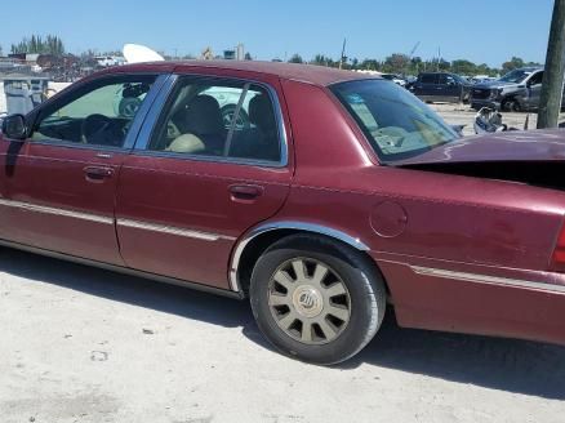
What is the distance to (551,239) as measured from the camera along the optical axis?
2903mm

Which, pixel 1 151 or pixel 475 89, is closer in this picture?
pixel 1 151

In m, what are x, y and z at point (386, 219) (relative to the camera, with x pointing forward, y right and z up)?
(3.17, 0.49, -0.04)

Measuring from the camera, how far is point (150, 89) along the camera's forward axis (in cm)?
392

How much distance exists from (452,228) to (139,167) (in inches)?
70.0

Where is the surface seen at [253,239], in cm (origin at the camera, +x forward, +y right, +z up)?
(351, -16, -15)

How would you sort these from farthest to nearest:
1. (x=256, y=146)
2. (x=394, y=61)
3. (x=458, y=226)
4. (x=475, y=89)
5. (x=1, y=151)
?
(x=394, y=61) > (x=475, y=89) > (x=1, y=151) > (x=256, y=146) > (x=458, y=226)

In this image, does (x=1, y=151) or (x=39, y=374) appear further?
(x=1, y=151)

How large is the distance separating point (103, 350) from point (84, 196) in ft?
3.14

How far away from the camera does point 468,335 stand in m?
4.01

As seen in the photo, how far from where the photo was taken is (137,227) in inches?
150

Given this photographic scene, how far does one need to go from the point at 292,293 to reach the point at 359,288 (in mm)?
386

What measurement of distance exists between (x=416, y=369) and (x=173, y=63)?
2.25 meters

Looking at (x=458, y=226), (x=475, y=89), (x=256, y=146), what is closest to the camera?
(x=458, y=226)

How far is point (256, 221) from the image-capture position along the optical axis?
345 cm

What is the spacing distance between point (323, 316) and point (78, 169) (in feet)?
5.73

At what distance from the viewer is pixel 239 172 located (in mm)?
3503

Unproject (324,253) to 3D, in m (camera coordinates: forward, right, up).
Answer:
(3.32, 0.21, -0.21)

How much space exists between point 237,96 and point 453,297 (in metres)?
1.58

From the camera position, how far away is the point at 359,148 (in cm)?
332

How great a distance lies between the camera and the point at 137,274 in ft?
13.1

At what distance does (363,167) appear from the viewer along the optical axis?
10.7 ft

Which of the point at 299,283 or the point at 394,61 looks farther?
the point at 394,61
